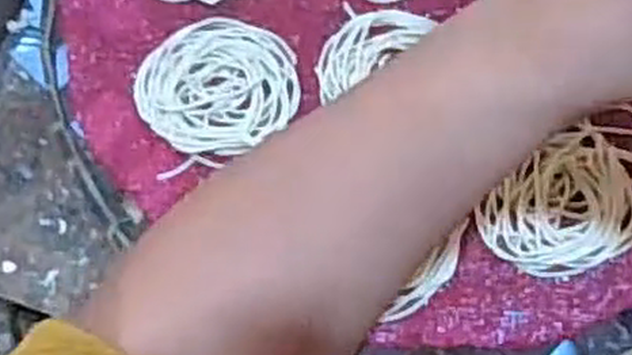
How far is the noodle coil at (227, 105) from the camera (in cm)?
43.6
